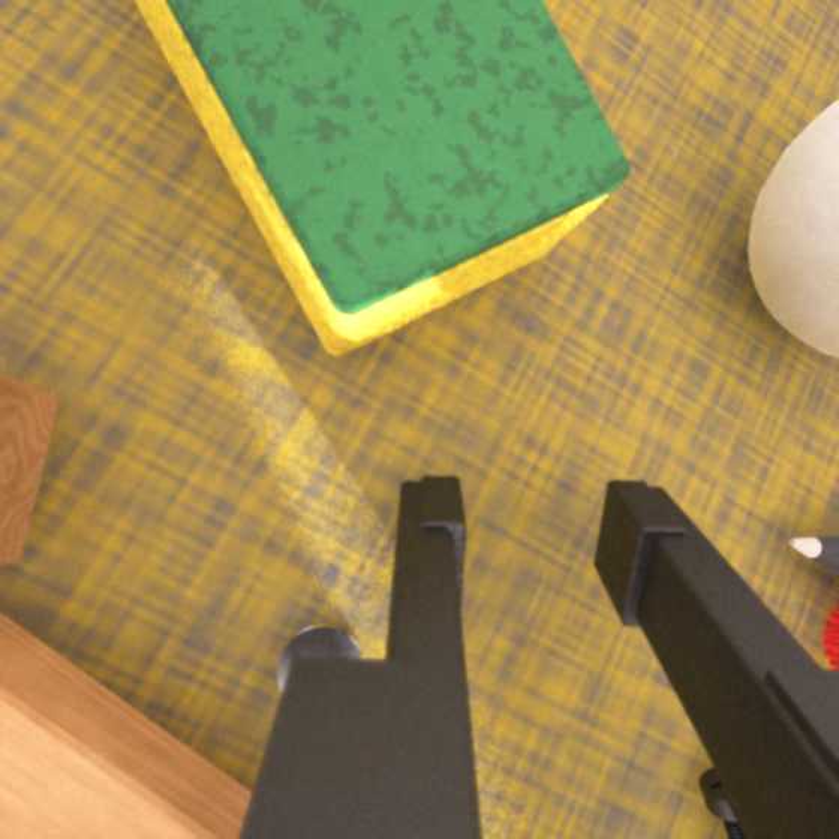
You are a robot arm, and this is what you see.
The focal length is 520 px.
Depth-wise, along the approach, the spot at pixel <773, 427> lies in front of the fingers by 35 mm.
Measured at the fingertips, my distance to the sponge near <393, 143> is 79 mm.
Measured at the fingertips, my distance to the block near <96, 760> is 88 mm.
For a straight-on approach to the spot at pixel <773, 427>, shift the end effector 74 mm right and 8 mm up.
For the fingertips to be even with the spot at pixel <607, 346>, the arm must advance 35 mm.
Along the gripper's pointing direction, the spot at pixel <228, 327> lies ahead of the fingertips by 16 mm.
In the wrist camera image, the vertical offset of the spot at pixel <607, 346> from the gripper's pointing line is 31 mm up.
The arm's lateral step to align the jaws with the spot at pixel <228, 327> is 66 mm left.
